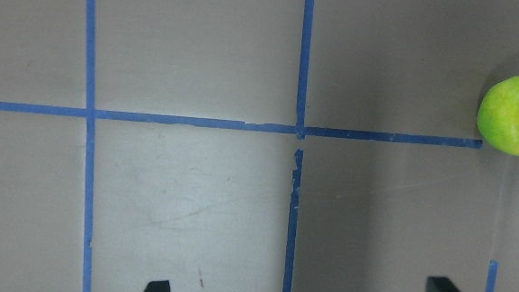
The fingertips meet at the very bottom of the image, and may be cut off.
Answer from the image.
left/right + up/down from the gripper axis to the apple seen at (514,109)
Answer in inches. No need to be exact.
Answer: right: 9 in / up: 2 in
Distance the end effector must still advance to come level with the apple seen at (514,109)? Answer in inches. No need to be exact.
Answer: 10 in
